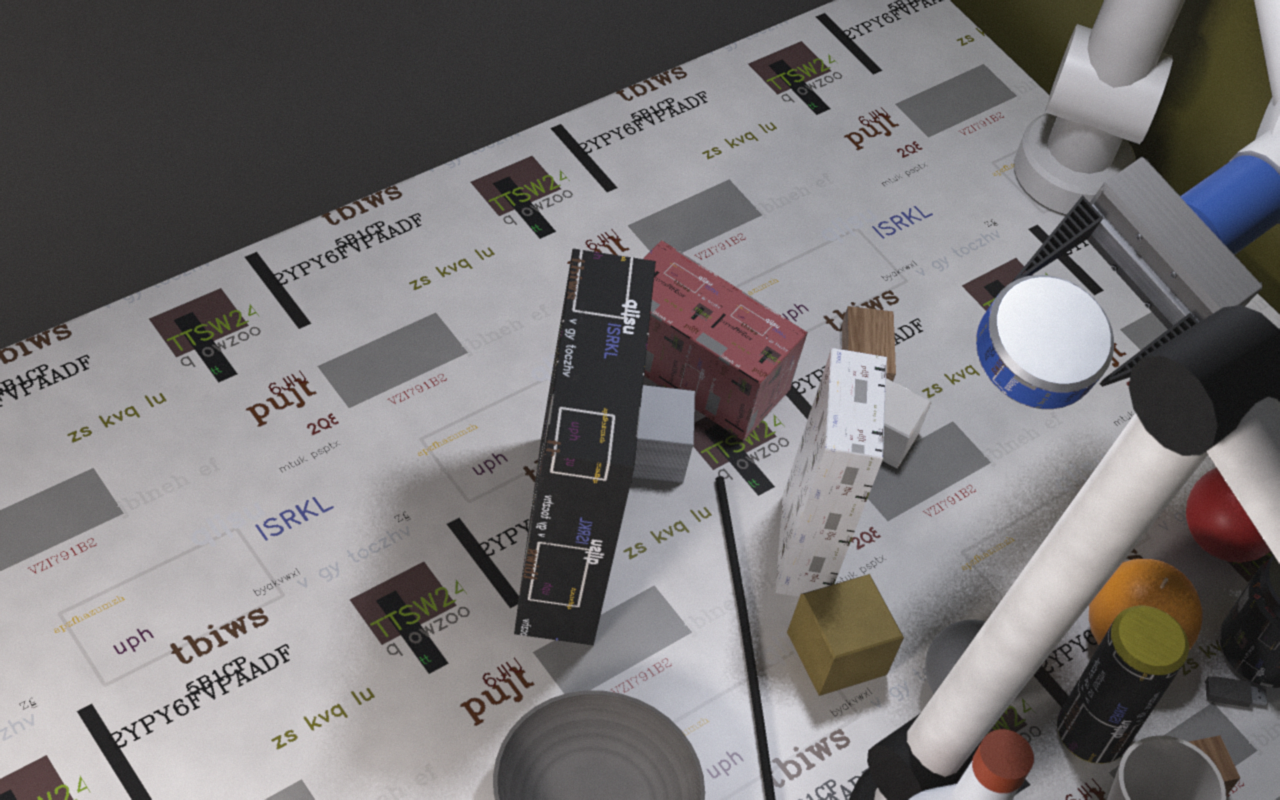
Question: What gripper opening do I need for the cube seen at (844, 634)? Give it in cm. A rough figure will do. Say it as you would aloud.
Answer: seven centimetres

Question: Not the length, the width: how wide is the box seen at (586, 446)? Give it in cm. A rough figure will do. Say it as you would aloud.
Answer: six centimetres

Question: Pick the nearer of the block seen at (664, 434) and the box seen at (586, 446).
Answer: the box

Question: Say how far the box seen at (586, 446) is from the cube seen at (844, 634). Give it in cm. A rough figure will do. Say it as you would aloud.
Answer: twenty-six centimetres

Question: What's the z-distance of the cube seen at (844, 634) from the camera? Give it in cm. A rough figure will do. Say it as you would aloud.
Answer: one hundred forty-eight centimetres

